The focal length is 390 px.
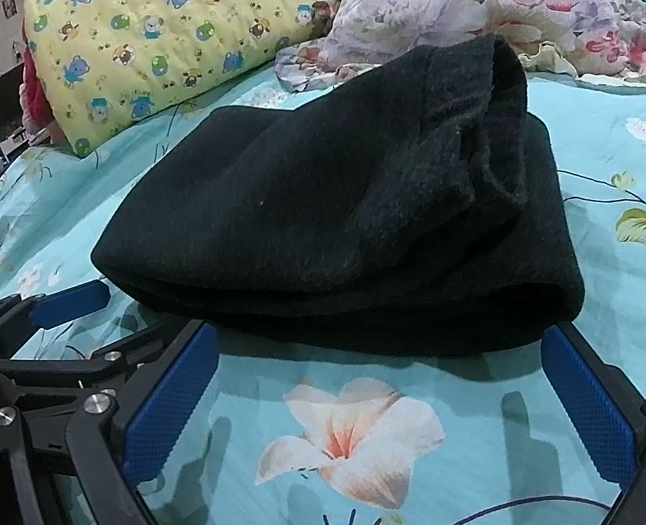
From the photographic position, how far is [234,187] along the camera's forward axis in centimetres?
17.0

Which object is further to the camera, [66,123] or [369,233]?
[66,123]

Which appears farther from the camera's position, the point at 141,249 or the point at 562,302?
the point at 141,249

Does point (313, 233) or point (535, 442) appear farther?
point (313, 233)

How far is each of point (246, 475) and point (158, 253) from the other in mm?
105

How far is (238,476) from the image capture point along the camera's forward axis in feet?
0.444

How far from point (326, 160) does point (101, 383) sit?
12.3cm

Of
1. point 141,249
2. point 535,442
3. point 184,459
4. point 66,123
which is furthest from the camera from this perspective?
point 66,123

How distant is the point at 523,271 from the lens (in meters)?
0.109

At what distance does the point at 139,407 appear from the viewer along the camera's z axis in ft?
0.253

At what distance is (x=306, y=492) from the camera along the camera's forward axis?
124mm

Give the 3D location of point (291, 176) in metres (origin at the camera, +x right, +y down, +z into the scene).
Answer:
(-0.013, -0.034, 0.153)

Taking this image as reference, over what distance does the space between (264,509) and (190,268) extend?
0.335ft

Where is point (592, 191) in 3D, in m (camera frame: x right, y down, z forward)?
(0.153, -0.037, 0.180)

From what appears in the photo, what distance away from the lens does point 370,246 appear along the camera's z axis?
0.131 metres

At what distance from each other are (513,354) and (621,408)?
7.6cm

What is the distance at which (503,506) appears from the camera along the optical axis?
9.8 cm

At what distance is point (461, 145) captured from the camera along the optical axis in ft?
0.373

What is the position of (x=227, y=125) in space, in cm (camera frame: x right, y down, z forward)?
(-6.3, -8.6, 23.3)

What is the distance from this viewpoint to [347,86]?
161 millimetres

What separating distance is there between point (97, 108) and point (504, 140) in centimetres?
45.8

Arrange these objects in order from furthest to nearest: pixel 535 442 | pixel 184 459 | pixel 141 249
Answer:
pixel 141 249
pixel 184 459
pixel 535 442

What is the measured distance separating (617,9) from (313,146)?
1.210 ft
